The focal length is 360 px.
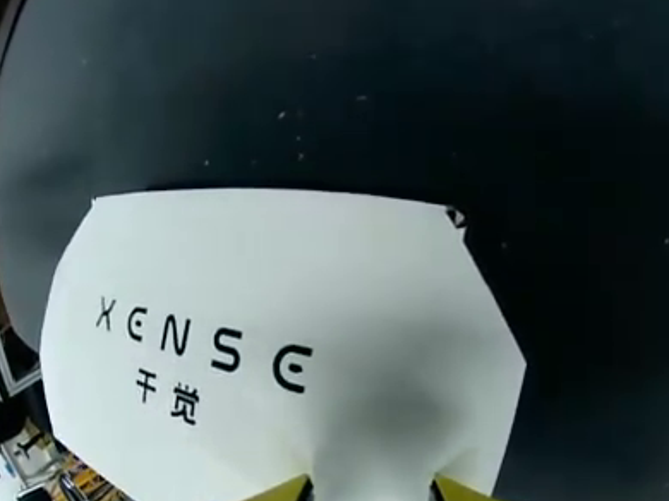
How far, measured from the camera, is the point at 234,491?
0.104 m

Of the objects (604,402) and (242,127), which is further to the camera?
(242,127)

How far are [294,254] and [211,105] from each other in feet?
0.399

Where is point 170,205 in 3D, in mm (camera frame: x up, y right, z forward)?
(24, -73, 150)

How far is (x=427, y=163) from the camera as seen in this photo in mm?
148

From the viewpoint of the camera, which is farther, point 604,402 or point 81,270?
point 81,270

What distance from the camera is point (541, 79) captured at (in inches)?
4.81

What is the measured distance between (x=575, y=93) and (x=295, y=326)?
14.6 cm

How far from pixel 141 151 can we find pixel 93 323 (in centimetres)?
12.3

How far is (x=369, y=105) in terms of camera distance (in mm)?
154

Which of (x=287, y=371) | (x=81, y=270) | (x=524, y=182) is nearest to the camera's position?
(x=287, y=371)

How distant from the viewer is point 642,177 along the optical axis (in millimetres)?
109

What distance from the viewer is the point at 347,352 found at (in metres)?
0.106

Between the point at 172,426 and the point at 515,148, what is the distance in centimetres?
17.7

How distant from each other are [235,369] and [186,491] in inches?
2.31

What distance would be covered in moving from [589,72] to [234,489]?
21.9 centimetres

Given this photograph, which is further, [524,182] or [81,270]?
[81,270]

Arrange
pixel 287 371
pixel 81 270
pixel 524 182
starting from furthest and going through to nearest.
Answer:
pixel 81 270, pixel 524 182, pixel 287 371

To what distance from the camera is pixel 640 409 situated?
116 mm

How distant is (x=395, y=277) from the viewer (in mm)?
122

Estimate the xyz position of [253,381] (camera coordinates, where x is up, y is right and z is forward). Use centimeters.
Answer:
(-4.3, -2.8, 11.2)

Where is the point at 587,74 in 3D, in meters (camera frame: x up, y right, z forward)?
(0.084, 0.101, 0.113)

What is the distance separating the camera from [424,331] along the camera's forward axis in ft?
0.380
